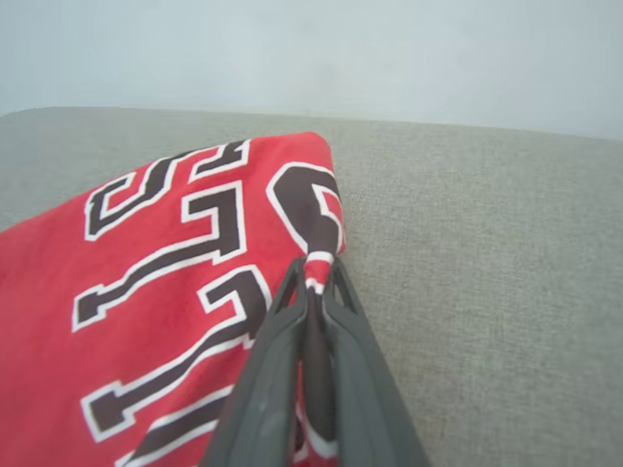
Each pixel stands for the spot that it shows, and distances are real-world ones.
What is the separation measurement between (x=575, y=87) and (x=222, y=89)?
0.479 meters

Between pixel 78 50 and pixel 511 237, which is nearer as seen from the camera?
pixel 511 237

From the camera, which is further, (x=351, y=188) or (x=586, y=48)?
(x=586, y=48)

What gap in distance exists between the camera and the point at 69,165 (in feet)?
0.965

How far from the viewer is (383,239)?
0.167 m

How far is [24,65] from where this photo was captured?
619mm

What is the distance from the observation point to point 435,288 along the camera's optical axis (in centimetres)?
14.1

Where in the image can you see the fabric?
(171,259)

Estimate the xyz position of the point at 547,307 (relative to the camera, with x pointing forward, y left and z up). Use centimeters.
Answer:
(12.5, -9.8, -3.1)

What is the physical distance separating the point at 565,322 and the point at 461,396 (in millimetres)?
55

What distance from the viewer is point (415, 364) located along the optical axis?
0.389 feet

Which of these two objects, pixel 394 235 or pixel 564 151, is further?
pixel 564 151

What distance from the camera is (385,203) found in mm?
190

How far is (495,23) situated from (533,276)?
0.352m

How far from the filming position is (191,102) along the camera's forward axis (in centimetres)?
55.5

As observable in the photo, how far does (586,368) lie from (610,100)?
1.359 feet

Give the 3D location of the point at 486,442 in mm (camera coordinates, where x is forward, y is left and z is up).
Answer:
(97, -58, -69)

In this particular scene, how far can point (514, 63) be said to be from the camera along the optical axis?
37.4 centimetres
